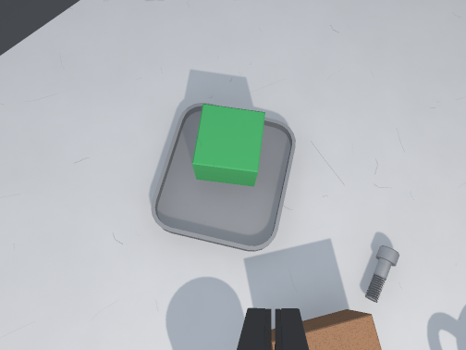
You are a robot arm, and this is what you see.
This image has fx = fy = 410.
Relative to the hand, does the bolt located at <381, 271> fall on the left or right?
right
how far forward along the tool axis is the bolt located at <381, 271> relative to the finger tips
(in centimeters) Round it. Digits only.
24
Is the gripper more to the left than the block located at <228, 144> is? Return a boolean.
false
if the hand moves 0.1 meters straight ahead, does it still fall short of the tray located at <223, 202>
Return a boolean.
true
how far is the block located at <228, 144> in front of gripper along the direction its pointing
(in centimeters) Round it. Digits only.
23
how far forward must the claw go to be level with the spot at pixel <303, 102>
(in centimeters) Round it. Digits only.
32
